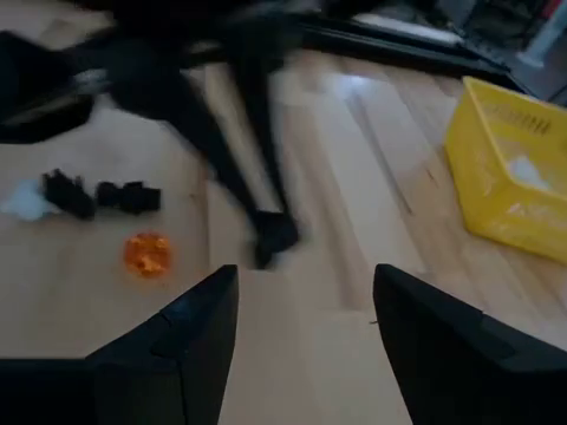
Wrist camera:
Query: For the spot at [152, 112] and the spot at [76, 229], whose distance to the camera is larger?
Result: spot at [76, 229]
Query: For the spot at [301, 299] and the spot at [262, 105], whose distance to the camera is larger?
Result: spot at [301, 299]
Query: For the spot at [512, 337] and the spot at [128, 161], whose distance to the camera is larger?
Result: spot at [128, 161]
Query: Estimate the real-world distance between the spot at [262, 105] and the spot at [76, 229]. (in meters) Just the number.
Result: 0.120
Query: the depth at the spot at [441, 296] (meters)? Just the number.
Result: 0.084
